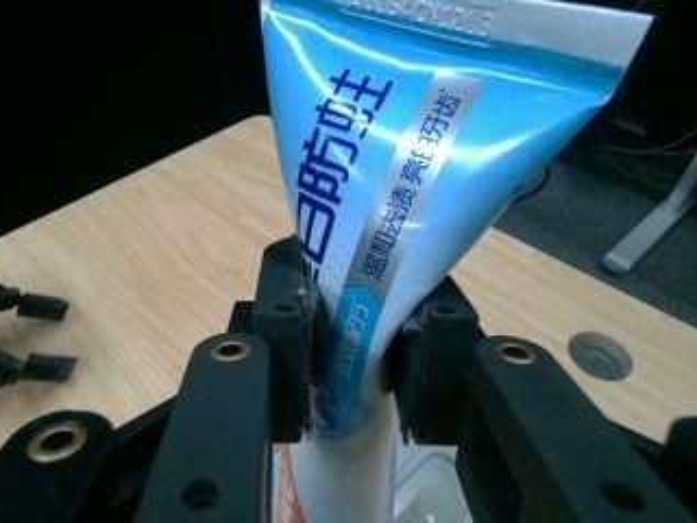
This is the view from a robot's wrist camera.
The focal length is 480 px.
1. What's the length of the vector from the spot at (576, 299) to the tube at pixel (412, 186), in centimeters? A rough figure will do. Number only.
44
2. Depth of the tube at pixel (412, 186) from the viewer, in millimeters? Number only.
76
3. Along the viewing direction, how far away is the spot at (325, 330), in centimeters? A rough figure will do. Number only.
9
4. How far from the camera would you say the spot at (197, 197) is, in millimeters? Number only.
564
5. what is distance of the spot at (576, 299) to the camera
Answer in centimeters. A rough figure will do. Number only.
46
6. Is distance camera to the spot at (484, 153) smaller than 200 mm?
yes
